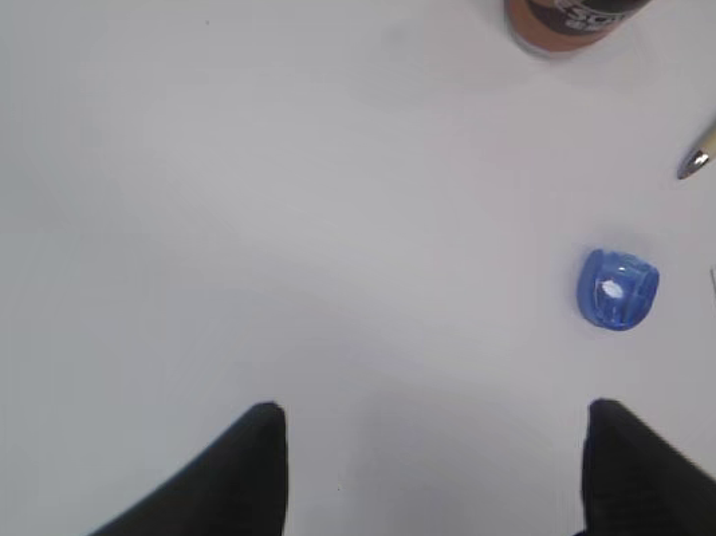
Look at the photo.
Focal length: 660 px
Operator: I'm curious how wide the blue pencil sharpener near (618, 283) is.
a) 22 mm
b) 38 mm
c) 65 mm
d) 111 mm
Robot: b
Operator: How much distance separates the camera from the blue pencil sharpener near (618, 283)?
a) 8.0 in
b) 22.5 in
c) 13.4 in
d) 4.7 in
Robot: c
